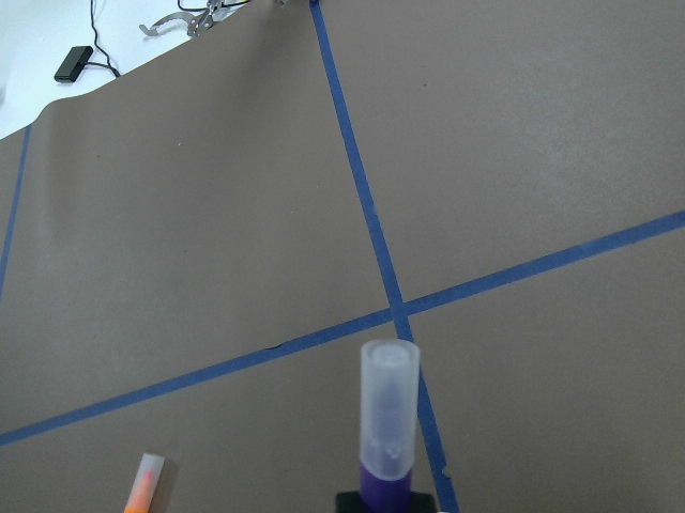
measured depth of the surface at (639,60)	35.9 centimeters
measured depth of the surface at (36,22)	100.4 centimeters
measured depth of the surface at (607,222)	31.4 centimeters
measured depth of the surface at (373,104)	43.1 centimeters
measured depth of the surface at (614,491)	25.2 centimeters
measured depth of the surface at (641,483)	24.9 centimeters
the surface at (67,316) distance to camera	44.6 centimeters
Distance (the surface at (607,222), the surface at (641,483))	15.2 centimeters
